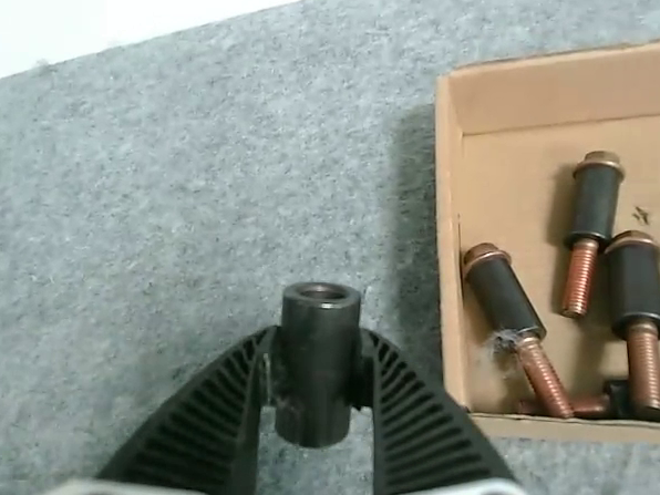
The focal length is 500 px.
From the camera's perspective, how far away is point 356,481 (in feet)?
0.60

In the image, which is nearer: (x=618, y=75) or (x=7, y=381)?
(x=618, y=75)

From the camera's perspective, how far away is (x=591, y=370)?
182 millimetres

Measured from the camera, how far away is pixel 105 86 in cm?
36.3

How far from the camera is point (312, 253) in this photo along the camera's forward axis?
24.2 centimetres

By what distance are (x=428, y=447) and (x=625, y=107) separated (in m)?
0.21

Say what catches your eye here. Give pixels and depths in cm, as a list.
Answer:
- short black cylindrical metal sleeve [320, 315]: 11.8 cm
- open brown cardboard box [451, 236]: 18.2 cm

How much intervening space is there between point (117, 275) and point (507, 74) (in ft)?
0.71

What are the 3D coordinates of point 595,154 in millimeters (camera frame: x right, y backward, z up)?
(114, -214, 40)

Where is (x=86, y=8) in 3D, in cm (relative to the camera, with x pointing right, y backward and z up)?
(-17.4, -36.3, 17.2)

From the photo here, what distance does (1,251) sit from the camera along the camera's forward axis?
0.974 ft

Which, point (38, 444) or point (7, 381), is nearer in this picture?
point (38, 444)

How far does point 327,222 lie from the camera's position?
250 millimetres

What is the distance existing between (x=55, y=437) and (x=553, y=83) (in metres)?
0.27

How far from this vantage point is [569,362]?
0.18 m

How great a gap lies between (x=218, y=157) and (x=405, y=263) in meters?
0.14

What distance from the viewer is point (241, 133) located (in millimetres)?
302

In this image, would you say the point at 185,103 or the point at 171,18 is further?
the point at 171,18
